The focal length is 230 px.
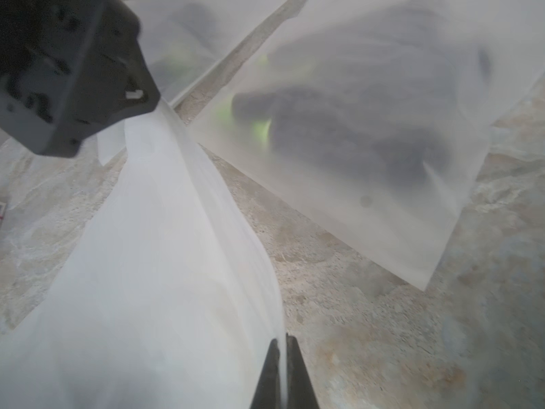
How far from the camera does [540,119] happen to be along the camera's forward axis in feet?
0.579

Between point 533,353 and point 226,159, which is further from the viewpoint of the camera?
point 226,159

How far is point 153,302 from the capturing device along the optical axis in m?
0.208

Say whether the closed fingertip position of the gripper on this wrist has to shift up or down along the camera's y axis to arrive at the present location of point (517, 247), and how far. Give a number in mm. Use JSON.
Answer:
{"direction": "up", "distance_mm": 27}

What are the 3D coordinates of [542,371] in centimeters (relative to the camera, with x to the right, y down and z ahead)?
(16.3, 9.3, 12.6)

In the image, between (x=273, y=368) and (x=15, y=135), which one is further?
(x=15, y=135)

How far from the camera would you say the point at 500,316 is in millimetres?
140

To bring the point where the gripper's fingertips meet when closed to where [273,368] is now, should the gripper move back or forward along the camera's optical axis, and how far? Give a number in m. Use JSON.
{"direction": "back", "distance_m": 0.022}

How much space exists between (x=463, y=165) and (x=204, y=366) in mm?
255

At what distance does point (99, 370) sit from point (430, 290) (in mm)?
278

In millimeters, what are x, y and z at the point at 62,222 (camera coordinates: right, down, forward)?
(-242, 19, 276)

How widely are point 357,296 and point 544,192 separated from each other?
153 millimetres

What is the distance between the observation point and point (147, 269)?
221 millimetres

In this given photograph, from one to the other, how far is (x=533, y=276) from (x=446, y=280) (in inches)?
2.05

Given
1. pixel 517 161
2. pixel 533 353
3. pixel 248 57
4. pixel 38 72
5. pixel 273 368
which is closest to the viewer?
pixel 273 368

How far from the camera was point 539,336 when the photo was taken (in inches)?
5.19

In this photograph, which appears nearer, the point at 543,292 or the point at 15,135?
the point at 15,135

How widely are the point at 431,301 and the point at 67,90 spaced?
228mm

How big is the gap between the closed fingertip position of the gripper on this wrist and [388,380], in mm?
104

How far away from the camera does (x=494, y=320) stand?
0.140 meters

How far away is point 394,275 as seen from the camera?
0.164m

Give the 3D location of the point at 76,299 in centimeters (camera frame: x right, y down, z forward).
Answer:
(-19.4, 8.8, 23.2)

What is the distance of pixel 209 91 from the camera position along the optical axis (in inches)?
11.14

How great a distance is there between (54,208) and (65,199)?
0.052ft

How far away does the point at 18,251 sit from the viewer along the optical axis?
0.277 meters

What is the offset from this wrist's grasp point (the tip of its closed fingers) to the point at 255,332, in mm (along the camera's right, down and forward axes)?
(-17, 33, 74)

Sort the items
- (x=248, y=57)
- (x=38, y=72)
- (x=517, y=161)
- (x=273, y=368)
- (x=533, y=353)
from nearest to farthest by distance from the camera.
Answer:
(x=273, y=368), (x=38, y=72), (x=533, y=353), (x=517, y=161), (x=248, y=57)
